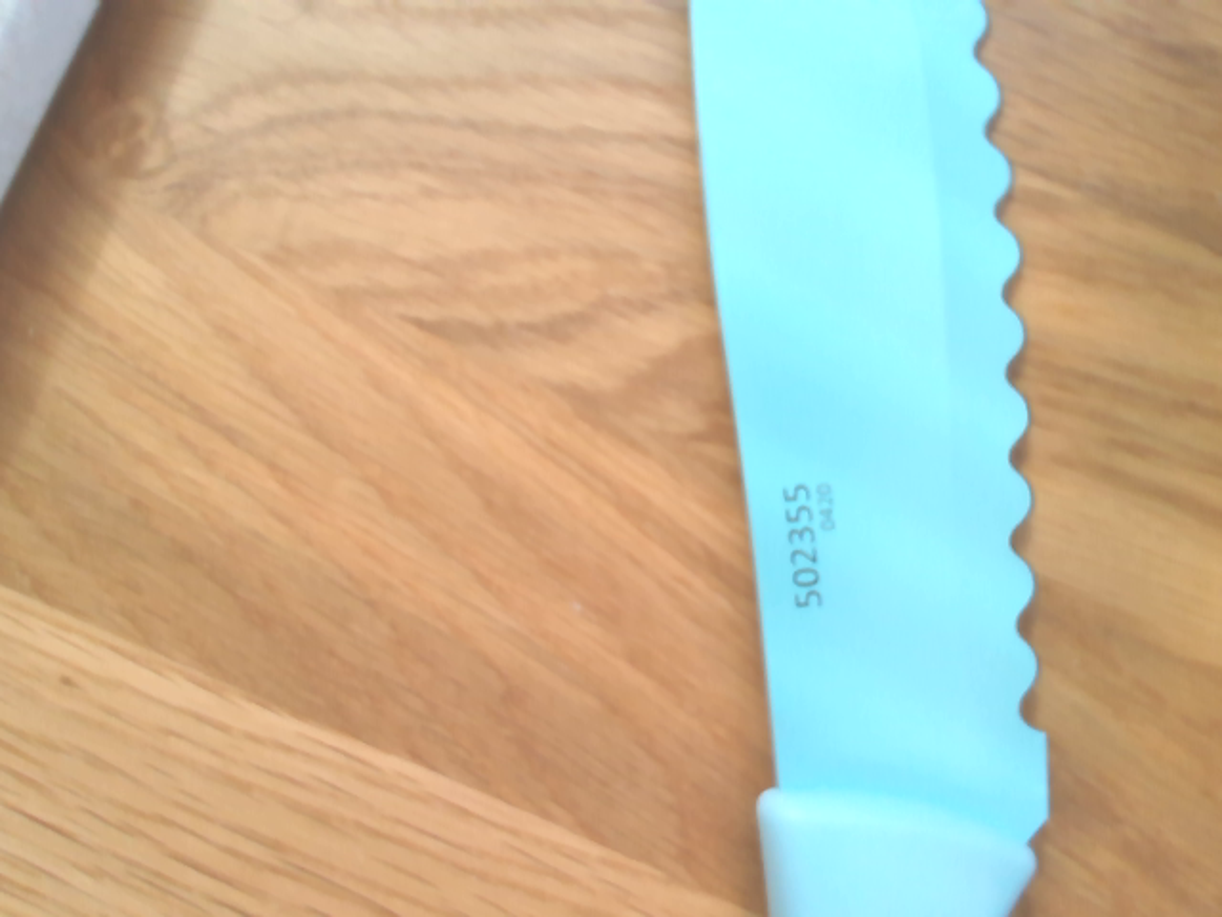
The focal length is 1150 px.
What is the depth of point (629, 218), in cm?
14.2
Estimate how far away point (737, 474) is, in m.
0.142
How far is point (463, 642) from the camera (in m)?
0.142
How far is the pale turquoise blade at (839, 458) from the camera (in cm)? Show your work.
Real size ≈ 3.3 cm
Edge pixels: (744, 467), (1014, 444)
Size in pixels = √((1014 - 744)² + (467 - 444)²) = 271 px
Distance = focal length × real size / size in pixels = 1150 × 3.3 / 271 = 14.0 cm
